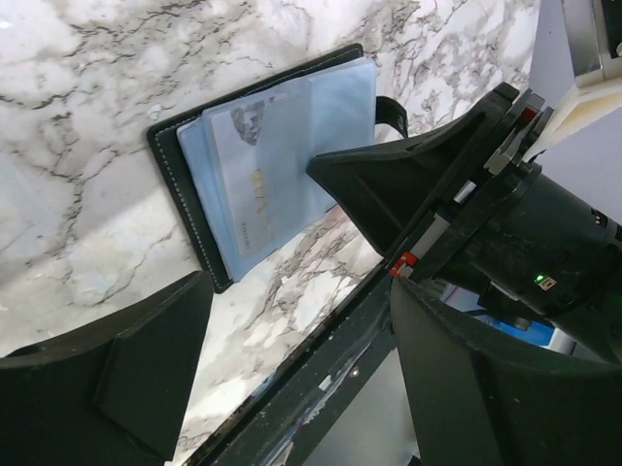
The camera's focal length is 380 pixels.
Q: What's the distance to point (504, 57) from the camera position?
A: I'd say 45.0 cm.
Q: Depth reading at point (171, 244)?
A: 20.1 cm from the camera.
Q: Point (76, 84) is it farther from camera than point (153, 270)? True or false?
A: False
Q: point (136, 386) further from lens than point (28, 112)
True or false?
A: False
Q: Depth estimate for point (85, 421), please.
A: It's about 7.0 cm away.
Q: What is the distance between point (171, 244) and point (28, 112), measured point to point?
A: Just about 8.5 cm.
